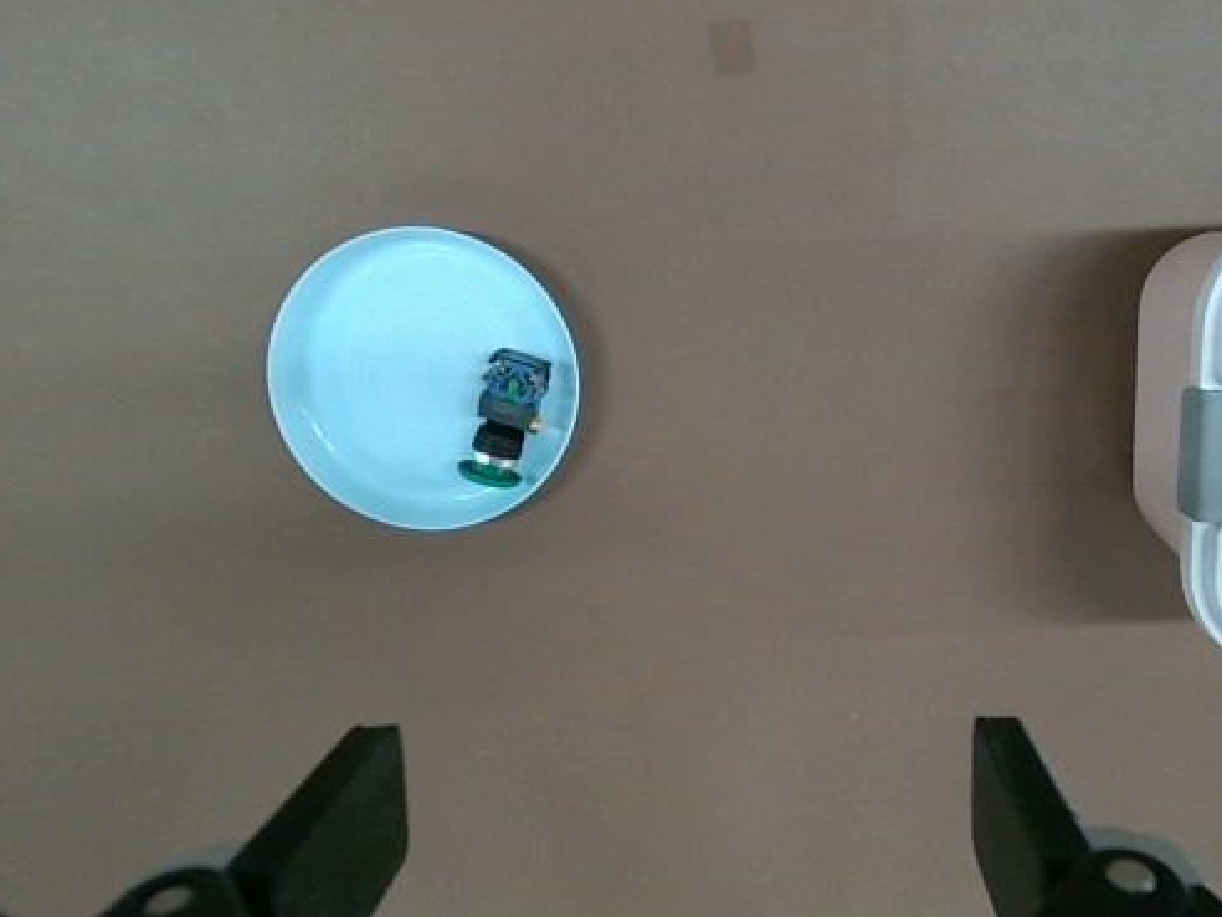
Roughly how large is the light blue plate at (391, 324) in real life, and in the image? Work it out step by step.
Actual span ≈ 18.3 cm
Edges: (269, 377), (577, 377)
Span in pixels = 577 - 269 = 308 px
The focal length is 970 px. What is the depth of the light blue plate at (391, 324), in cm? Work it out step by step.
Depth = focal length · actual span / span in pixels = 970 · 18.3 / 308 = 57.6 cm
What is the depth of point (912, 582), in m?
0.623
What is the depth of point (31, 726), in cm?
62.7
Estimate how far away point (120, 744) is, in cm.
63.1
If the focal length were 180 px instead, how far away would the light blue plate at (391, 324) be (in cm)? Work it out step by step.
Depth = focal length · actual span / span in pixels = 180 · 18.3 / 308 = 10.7 cm
